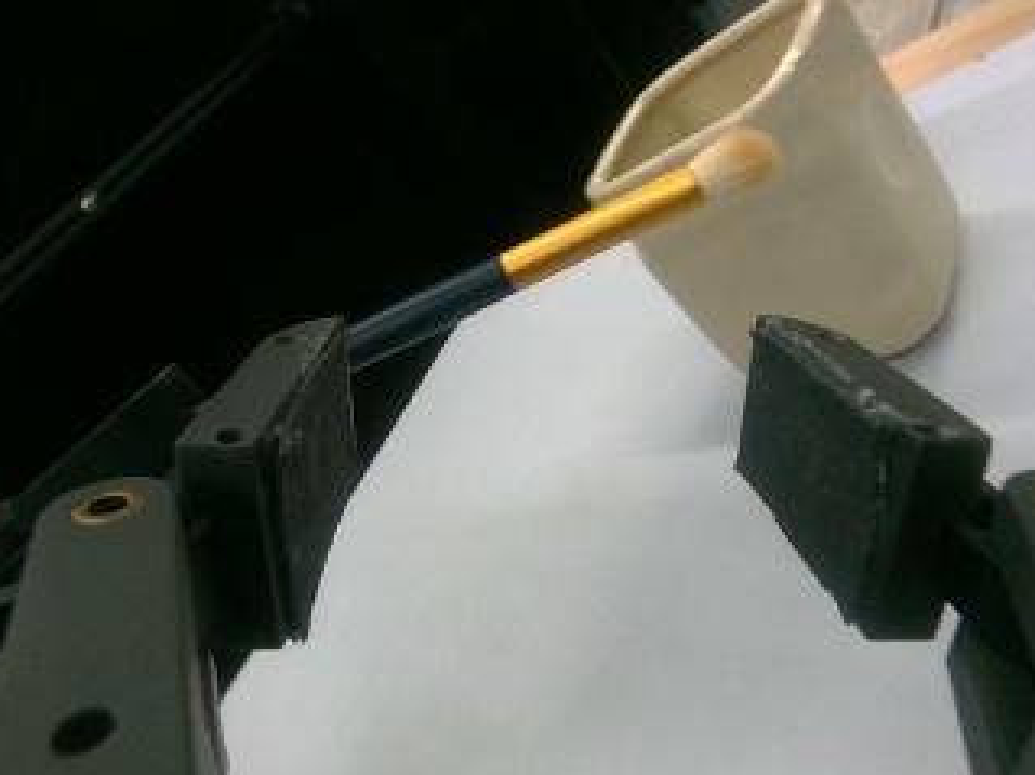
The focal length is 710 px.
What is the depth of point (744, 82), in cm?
26.3
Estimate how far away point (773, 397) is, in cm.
9.7
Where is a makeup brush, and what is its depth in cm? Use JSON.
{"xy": [731, 166], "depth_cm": 11.7}
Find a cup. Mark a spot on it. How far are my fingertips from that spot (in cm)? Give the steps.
Where the fingertips would meet: at (554, 429), depth: about 11.2 cm
Cup: at (825, 251), depth: about 21.6 cm
Ahead = object depth - fingertip depth = 21.6 - 11.2 = 10.4 cm
Right of the fingertips: about 9.2 cm
Down from the fingertips: about -4.9 cm
Total distance = sqrt(ahead^2 + right^2 + down^2) = sqrt(10.4^2 + 9.2^2 + (-4.9)^2) = 14.7 cm
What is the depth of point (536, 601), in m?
0.298
